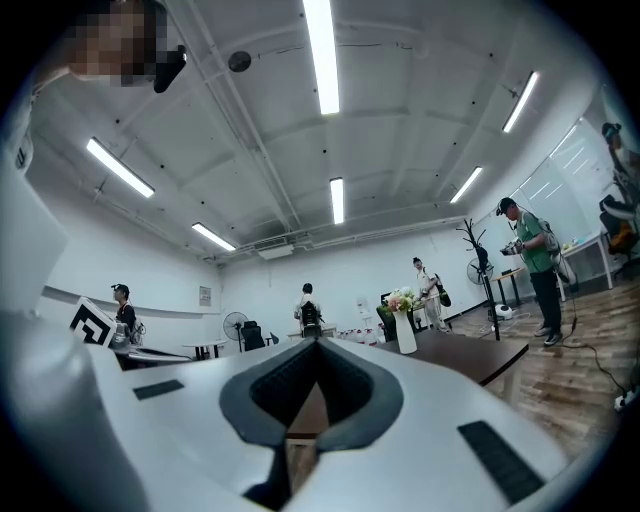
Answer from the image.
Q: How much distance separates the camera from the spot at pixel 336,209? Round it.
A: Approximately 262 centimeters.
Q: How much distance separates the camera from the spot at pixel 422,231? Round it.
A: Approximately 391 centimeters.
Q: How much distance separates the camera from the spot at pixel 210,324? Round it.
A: Approximately 345 centimeters.
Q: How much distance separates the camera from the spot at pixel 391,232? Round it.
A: Approximately 368 centimeters.
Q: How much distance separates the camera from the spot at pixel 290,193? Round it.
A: Approximately 301 centimeters.
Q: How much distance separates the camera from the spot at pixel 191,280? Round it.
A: Approximately 315 centimeters.
